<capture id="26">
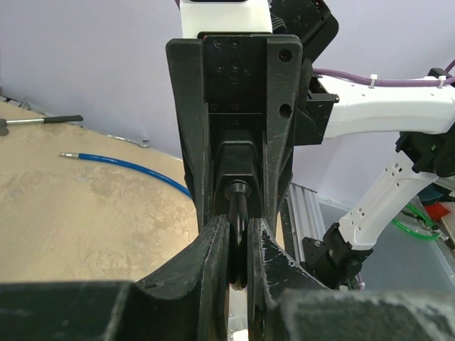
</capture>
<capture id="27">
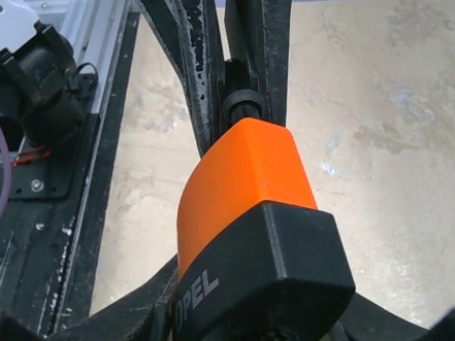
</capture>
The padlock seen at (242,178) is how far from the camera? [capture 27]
Close to 8.7 centimeters.
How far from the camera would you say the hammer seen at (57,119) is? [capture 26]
Roughly 71.2 centimeters.
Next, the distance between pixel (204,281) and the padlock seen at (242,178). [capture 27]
Around 2.0 centimeters.
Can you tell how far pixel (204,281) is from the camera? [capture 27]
It's 8.4 centimeters away.
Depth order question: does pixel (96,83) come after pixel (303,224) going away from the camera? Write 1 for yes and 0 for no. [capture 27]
1
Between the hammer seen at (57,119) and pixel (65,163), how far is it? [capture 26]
About 13.2 centimeters.
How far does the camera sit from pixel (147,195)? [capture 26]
Pixel (147,195) sits about 65.6 centimeters away.
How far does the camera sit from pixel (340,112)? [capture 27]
About 55.7 centimeters.
